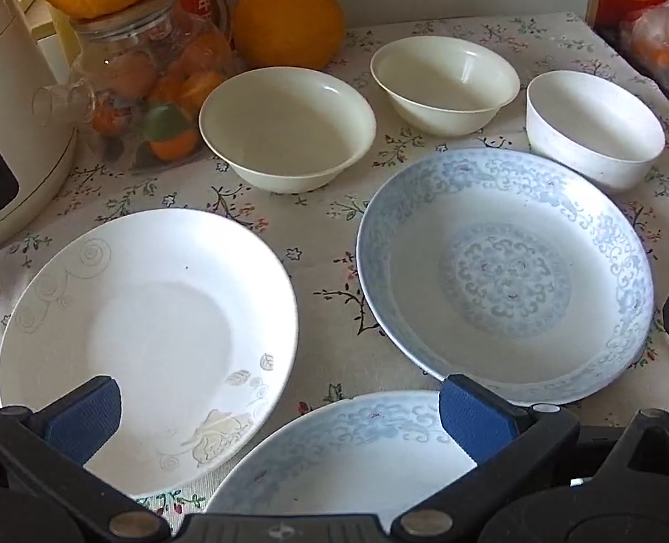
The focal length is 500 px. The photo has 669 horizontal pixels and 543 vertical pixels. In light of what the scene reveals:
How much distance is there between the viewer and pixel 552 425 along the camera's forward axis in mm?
91

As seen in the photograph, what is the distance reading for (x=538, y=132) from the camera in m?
0.304

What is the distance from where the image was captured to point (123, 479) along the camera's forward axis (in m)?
0.209

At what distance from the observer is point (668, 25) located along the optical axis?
1.840 feet

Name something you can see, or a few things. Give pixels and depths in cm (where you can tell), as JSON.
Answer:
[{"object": "white plate", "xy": [150, 332], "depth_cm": 26.5}, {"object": "blue-patterned plate", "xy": [503, 271], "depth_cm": 27.7}, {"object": "glass jar", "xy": [145, 78]}]

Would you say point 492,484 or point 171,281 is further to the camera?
point 171,281

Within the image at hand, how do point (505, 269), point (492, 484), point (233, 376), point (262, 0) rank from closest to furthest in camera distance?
point (492, 484)
point (233, 376)
point (505, 269)
point (262, 0)

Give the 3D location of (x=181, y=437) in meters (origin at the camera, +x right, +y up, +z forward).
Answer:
(-0.074, -0.082, 0.226)

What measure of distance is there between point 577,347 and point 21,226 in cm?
38.1

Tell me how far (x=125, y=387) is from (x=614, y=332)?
0.886 feet

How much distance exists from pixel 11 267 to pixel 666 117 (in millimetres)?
563

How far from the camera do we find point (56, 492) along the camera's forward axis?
0.062 metres

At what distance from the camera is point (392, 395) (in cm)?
20.9

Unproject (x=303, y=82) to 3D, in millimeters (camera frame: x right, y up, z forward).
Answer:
(-20, 136, 339)

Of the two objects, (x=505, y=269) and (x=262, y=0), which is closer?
(x=505, y=269)

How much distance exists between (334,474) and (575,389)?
12.2 cm

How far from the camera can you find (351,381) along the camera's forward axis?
0.245 meters

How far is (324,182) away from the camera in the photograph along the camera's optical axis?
1.010 ft
